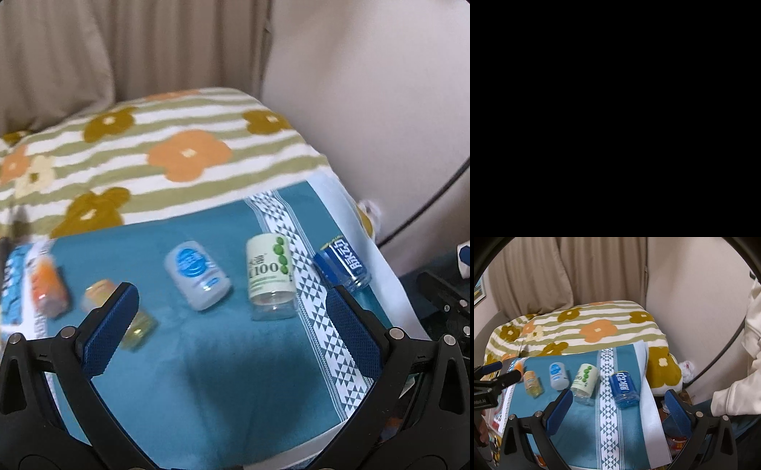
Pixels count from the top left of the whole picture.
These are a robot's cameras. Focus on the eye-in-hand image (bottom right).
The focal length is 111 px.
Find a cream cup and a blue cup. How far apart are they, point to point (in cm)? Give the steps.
Cream cup: pixel (584, 382), depth ~ 28.0 cm
Blue cup: pixel (623, 389), depth ~ 26.3 cm
Offset in the image plane ~ 10.4 cm
Depth offset = 28.0 - 26.3 = 1.7 cm
Straight-line distance = sqrt(offset in the image plane**2 + depth offset**2) = sqrt(10.4**2 + 1.7**2) = 10.5 cm
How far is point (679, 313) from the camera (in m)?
0.690
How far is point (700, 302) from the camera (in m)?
0.455
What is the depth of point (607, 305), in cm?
106.8
